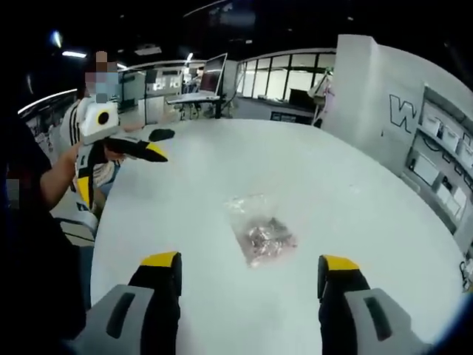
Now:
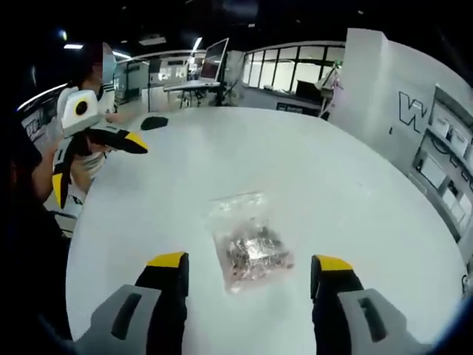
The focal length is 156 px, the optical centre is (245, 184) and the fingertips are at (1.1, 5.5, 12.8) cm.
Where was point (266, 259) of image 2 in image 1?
[277, 239]
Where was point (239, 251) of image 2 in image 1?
[257, 235]
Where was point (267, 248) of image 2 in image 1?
[277, 232]
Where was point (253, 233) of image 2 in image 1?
[265, 222]
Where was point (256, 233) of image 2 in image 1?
[267, 222]
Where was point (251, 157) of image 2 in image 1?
[253, 165]
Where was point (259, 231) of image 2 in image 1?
[269, 220]
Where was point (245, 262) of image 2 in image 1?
[262, 242]
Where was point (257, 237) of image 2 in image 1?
[268, 224]
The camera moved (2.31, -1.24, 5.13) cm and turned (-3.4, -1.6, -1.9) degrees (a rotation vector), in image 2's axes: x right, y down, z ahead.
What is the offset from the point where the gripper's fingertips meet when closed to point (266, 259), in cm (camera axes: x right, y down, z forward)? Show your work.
Match in image 1: (277, 239)
Lens distortion: small
Corrected for the turn = (277, 239) rotated by (3.4, 1.6, 1.9) degrees = (279, 230)
Shift in y = 230 - 259 = -29 px
Pixels from centre = 230 - 184 = 46 px
Depth = (focal length · move down - pixels from centre · move ahead) / shift = (156 · (-1.24) - 46 · 5.13) / (-29) = (-193.44 - 235.98) / (-29) = -429.42 / (-29) = 14.8 cm
Right of the camera ≈ 2.1 cm
Down from the camera ≈ 7.8 cm
From the fingertips = (right, down, depth) - fingertips = (2.1, 7.8, 14.8) - (1.1, 5.5, 12.8) = (1.0, 2.3, 2.0) cm
If I closed now, would that point be between the fingertips? no
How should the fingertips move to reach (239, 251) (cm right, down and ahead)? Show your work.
Match in image 1: (257, 235)
Lens distortion: small
Corrected for the turn = (257, 235) rotated by (3.4, 1.6, 1.9) degrees = (260, 225)
Shift in y = 225 - 251 = -26 px
Pixels from centre = 225 - 184 = 41 px
Depth = (focal length · move down - pixels from centre · move ahead) / shift = (156 · (-1.24) - 41 · 5.13) / (-26) = (-193.44 - 210.33) / (-26) = -403.77 / (-26) = 15.5 cm
Right of the camera ≈ -0.7 cm
Down from the camera ≈ 7.2 cm
From the fingertips = (right, down, depth) - fingertips = (-0.7, 7.2, 15.5) - (1.1, 5.5, 12.8) = (-1.8, 1.7, 2.7) cm
If I closed now, would that point be between the fingertips? no
